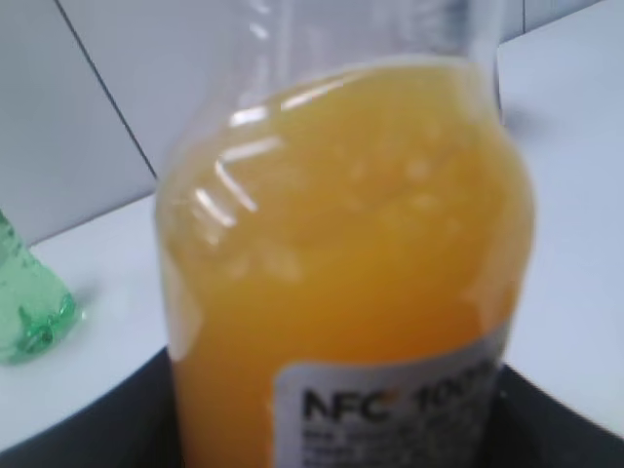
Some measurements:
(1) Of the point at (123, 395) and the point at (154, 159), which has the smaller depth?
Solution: the point at (123, 395)
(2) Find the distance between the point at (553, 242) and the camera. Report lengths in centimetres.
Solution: 27.0 centimetres
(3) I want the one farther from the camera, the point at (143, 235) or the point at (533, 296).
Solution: the point at (143, 235)
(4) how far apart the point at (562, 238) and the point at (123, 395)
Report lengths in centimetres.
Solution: 25.7 centimetres
